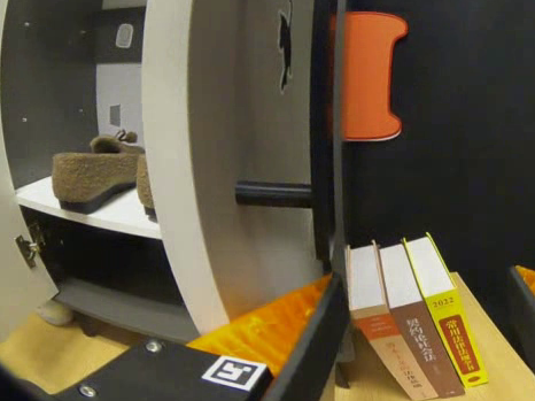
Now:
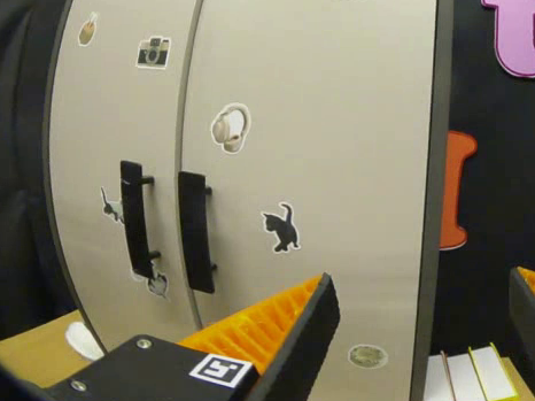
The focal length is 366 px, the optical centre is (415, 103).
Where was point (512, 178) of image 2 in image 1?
[442, 70]
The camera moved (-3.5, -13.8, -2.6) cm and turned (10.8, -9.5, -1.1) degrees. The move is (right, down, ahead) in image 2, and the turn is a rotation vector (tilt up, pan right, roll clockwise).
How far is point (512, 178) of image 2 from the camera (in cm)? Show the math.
Same point in image 1: (442, 70)
Lens distortion: too large to triangulate
Estimated depth ~ 87.8 cm
